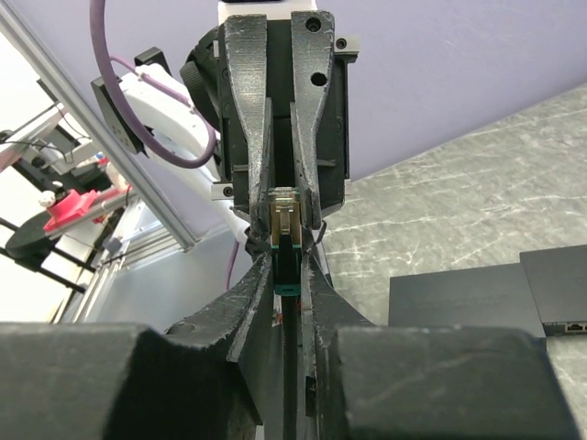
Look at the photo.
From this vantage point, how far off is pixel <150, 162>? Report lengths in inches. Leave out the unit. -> 27.8
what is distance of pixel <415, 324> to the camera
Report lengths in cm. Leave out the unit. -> 42.0
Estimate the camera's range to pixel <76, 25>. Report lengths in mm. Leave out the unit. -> 559
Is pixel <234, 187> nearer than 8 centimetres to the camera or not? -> No
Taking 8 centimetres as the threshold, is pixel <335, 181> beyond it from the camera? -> Yes
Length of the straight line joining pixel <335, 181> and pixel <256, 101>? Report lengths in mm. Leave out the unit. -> 59
